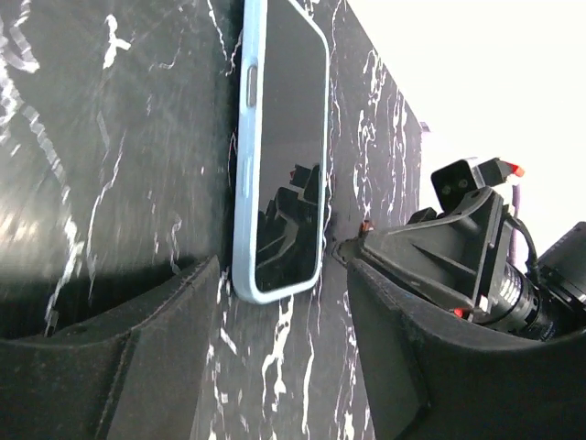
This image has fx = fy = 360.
pixel (194, 306) depth value - 0.11 meters
pixel (211, 237) depth value - 0.15 meters
pixel (129, 88) depth value - 0.12 meters
pixel (388, 246) depth value - 0.22 meters
pixel (28, 49) depth value - 0.09 meters
pixel (466, 339) depth value - 0.07 meters
